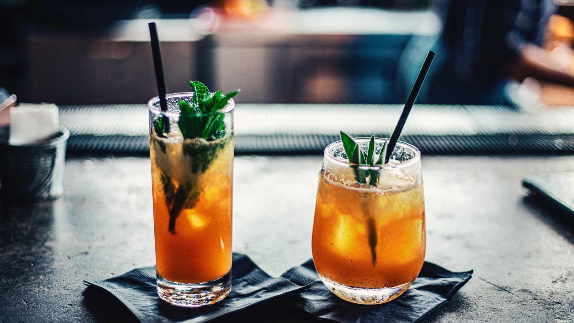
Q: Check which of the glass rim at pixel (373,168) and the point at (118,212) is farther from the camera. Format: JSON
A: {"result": "point at (118,212)"}
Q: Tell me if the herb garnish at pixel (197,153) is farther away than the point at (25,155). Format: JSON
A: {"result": false}
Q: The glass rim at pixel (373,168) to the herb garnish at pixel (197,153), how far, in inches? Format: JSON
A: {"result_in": 4.9}
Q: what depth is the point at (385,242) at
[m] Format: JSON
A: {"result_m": 0.586}
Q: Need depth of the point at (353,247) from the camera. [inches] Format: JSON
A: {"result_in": 23.2}
